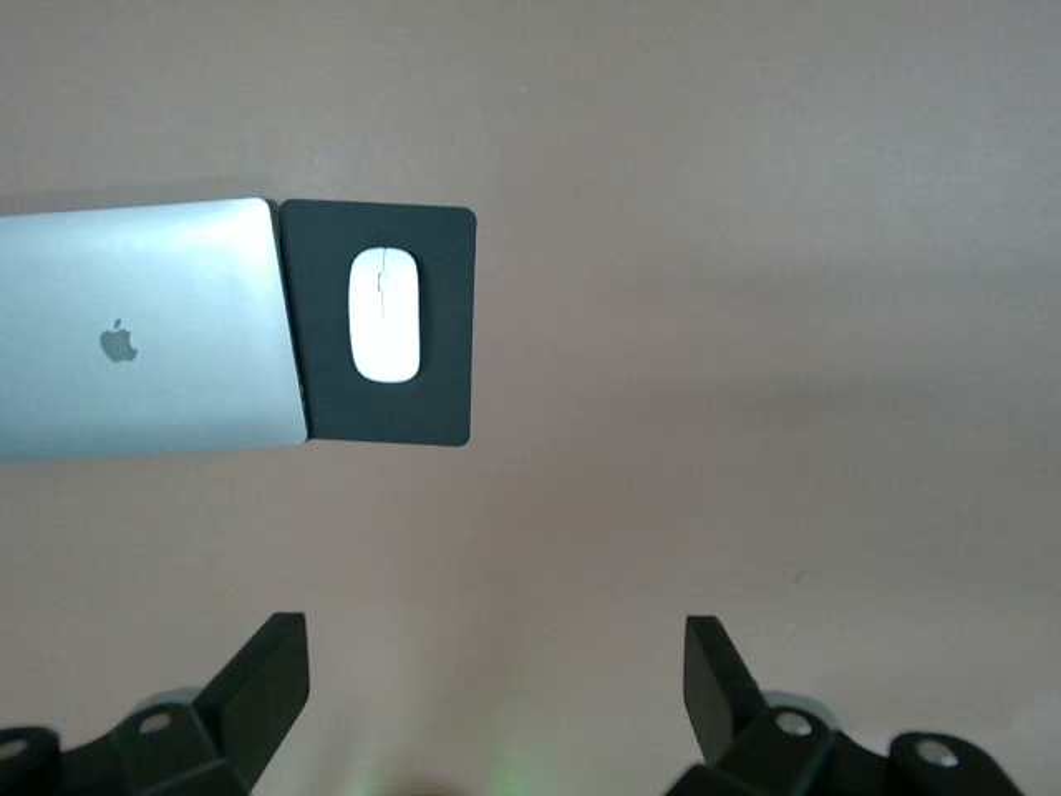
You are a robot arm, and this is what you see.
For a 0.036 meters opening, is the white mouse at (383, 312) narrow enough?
no
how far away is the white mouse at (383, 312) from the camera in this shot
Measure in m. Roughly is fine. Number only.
0.54
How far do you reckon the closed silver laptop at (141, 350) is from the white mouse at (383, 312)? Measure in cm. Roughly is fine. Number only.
22
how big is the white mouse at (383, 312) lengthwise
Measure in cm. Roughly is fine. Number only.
11
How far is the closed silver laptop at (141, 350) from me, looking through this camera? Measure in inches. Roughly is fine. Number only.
22
